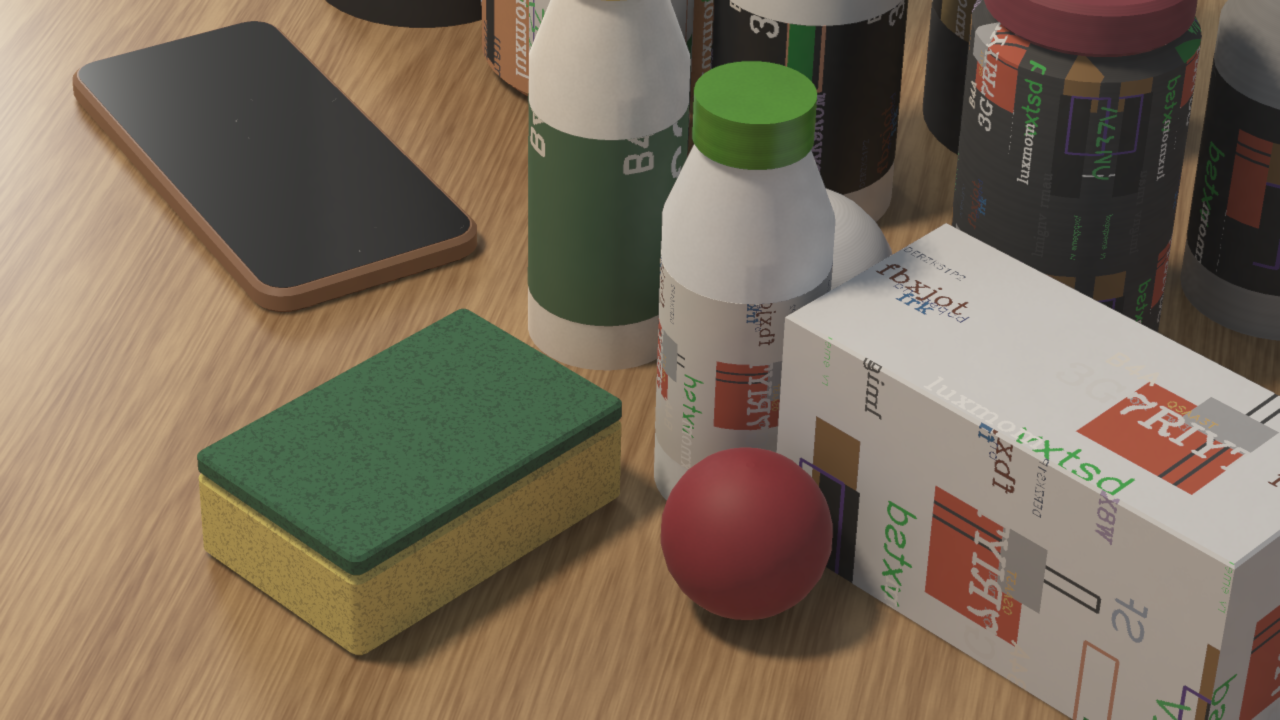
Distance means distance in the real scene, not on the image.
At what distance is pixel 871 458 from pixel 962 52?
8.52 inches

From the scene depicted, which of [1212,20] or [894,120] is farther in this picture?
[1212,20]

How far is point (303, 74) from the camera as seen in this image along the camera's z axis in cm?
97.4

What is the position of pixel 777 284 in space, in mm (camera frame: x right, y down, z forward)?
(34, -19, 766)

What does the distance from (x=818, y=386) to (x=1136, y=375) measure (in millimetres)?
78

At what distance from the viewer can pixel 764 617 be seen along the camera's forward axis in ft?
2.520

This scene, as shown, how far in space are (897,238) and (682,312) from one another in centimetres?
16.0

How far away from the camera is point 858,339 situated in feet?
2.483

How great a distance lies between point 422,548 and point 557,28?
5.79 inches

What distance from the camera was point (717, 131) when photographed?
750 millimetres

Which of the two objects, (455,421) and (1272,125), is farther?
(1272,125)

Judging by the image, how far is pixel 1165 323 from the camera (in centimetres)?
88.9

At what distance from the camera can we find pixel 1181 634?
27.97 inches

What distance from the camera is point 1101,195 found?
81.6cm

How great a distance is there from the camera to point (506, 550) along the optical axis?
30.97 inches

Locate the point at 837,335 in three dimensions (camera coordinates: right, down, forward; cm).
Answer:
(4.8, -0.6, 75.8)

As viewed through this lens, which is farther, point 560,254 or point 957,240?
point 560,254
